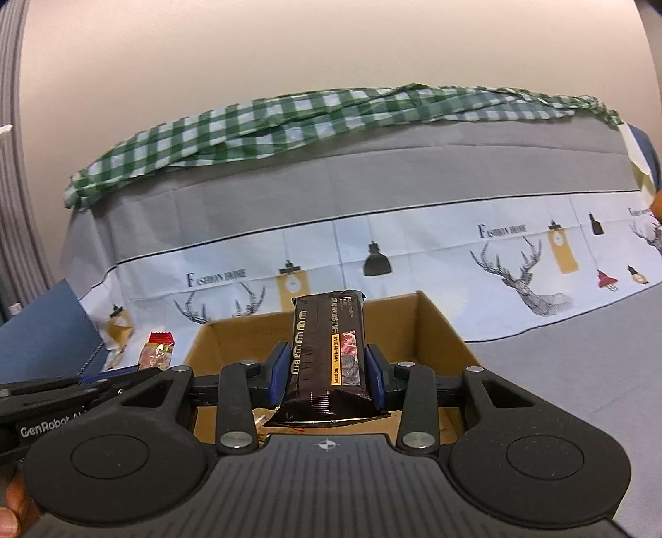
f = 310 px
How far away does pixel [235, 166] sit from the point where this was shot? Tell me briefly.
From the lens, pixel [235, 166] is about 56.7 centimetres away.

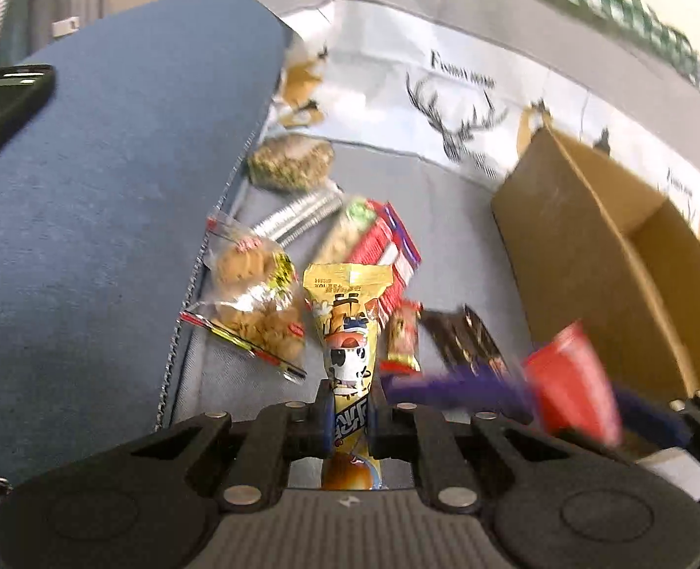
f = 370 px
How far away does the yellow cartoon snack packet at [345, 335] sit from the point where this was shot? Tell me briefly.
From the lens, the yellow cartoon snack packet at [345, 335] is about 13.6 centimetres away.

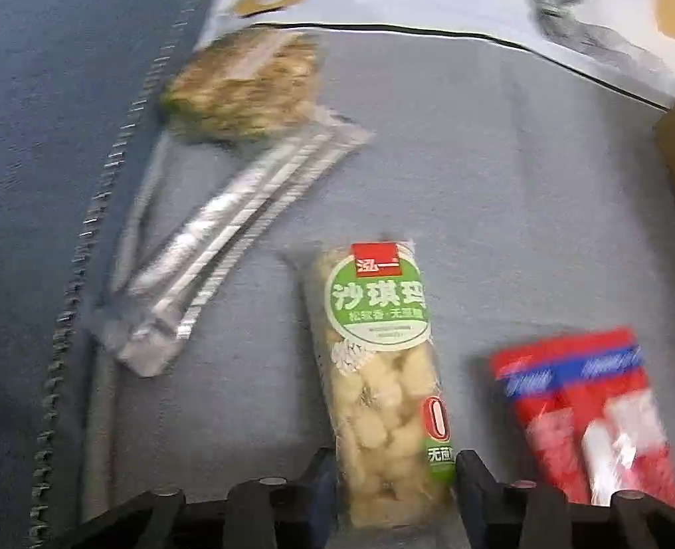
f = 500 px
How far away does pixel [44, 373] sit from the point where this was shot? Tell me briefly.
From the lens, pixel [44, 373] is about 14.2 centimetres away.

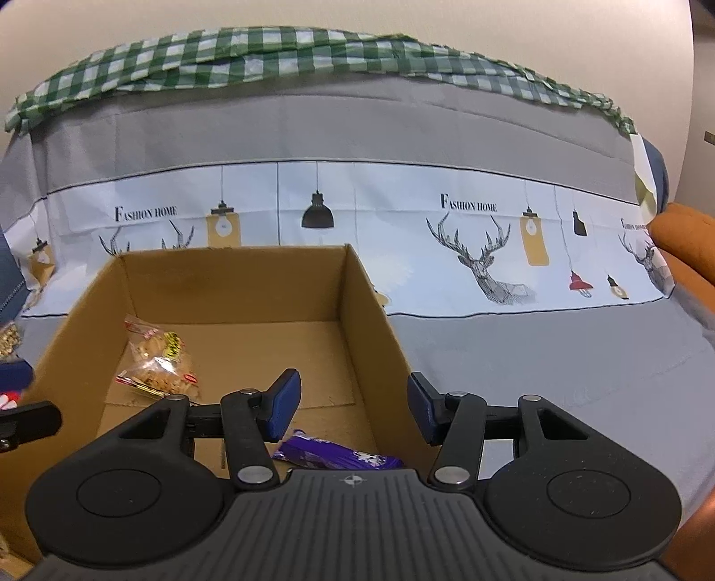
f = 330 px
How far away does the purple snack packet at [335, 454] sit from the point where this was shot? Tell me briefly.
From the lens, the purple snack packet at [335, 454] is about 21.5 centimetres away.

